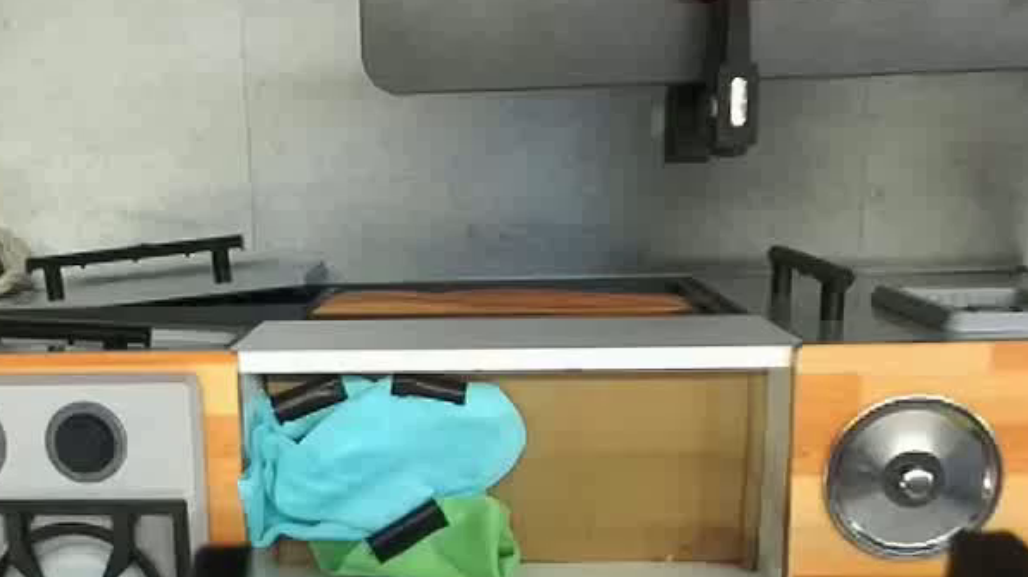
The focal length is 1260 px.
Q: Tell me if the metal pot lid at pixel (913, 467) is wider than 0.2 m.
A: No
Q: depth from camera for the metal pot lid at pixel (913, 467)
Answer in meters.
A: I'd estimate 0.728 m.
